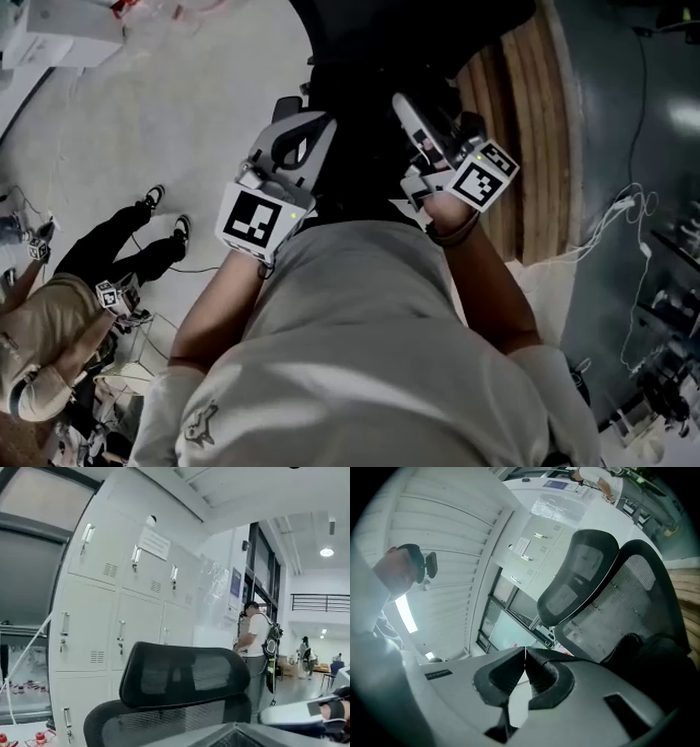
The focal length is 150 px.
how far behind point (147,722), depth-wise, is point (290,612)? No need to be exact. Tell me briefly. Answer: Roughly 16 feet farther from the camera.
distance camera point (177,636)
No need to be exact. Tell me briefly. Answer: Approximately 4 feet.
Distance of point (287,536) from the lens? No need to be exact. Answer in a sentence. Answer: Its depth is about 14 feet.
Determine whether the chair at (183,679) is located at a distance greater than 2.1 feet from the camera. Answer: no
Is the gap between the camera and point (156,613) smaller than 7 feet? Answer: yes
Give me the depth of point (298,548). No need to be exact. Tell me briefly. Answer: 16 feet.
